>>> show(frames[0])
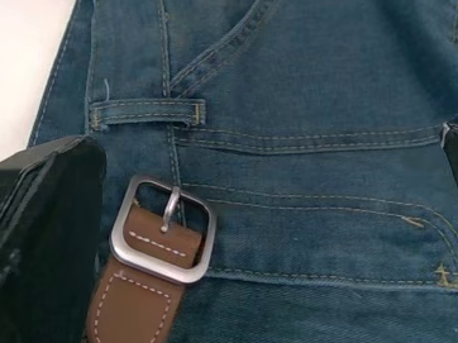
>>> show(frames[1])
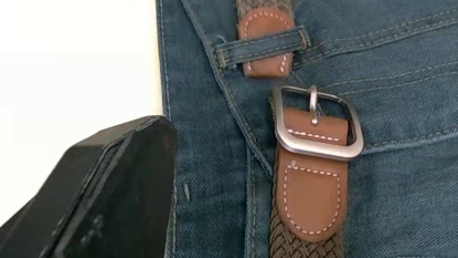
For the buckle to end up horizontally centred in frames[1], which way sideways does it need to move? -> left
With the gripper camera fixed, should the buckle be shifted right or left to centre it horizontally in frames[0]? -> right
